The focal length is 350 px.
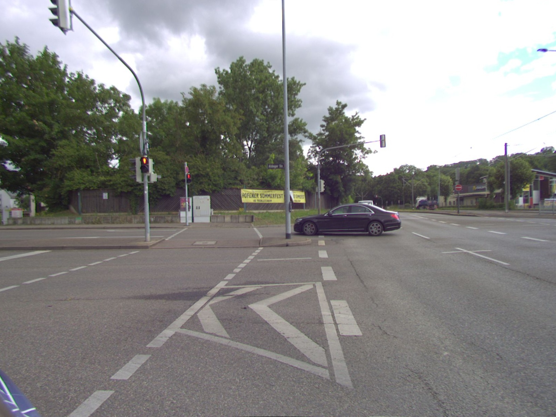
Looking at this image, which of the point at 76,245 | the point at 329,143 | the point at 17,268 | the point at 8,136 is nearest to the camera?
the point at 17,268

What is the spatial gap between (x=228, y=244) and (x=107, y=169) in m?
15.6

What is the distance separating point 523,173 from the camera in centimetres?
6064

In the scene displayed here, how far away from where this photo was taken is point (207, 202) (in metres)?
23.9

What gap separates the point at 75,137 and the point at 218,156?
564 inches

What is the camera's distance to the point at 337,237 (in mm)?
16066

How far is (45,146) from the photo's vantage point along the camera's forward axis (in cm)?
2524

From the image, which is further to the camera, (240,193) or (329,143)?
(329,143)

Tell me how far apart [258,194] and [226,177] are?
9.97 feet

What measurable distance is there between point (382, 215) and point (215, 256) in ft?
27.3

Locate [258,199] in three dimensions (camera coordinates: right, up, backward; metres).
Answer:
(-1.58, 0.73, -27.82)

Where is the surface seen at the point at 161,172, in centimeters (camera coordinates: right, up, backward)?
(-802, 240, -2388)

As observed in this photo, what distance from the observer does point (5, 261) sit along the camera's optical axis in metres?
9.83

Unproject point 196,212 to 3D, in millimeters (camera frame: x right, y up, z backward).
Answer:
(-5575, -258, -23822)

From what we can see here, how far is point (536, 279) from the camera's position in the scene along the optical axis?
6.36 metres

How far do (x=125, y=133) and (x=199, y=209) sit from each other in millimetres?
9657

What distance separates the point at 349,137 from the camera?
3858cm

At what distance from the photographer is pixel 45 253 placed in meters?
11.5

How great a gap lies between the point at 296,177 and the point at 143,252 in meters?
19.9

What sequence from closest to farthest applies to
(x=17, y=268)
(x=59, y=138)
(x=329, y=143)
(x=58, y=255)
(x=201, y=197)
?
(x=17, y=268) < (x=58, y=255) < (x=201, y=197) < (x=59, y=138) < (x=329, y=143)

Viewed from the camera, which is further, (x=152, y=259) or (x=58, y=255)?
(x=58, y=255)

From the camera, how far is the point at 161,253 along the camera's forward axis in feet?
37.8

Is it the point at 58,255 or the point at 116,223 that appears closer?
the point at 58,255
